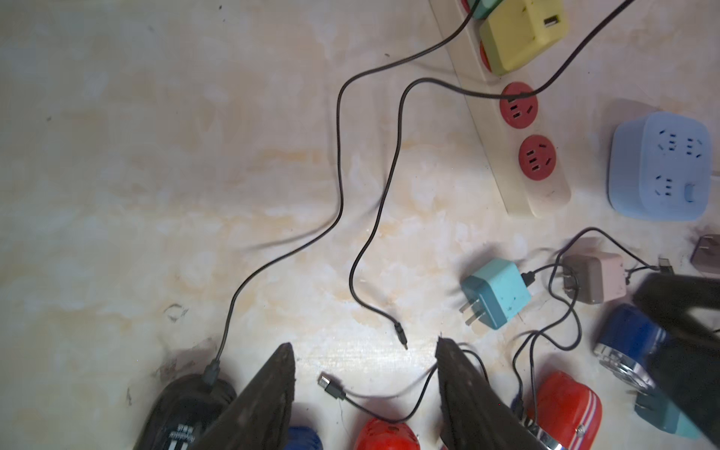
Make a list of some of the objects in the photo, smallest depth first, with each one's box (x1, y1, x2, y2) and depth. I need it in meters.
black computer mouse: [134, 374, 237, 450]; 0.165 m
yellow charger adapter: [479, 0, 568, 76]; 0.172 m
light blue power socket: [461, 258, 531, 330]; 0.213 m
white power strip: [430, 0, 571, 217]; 0.222 m
red flashlight: [532, 371, 602, 450]; 0.227 m

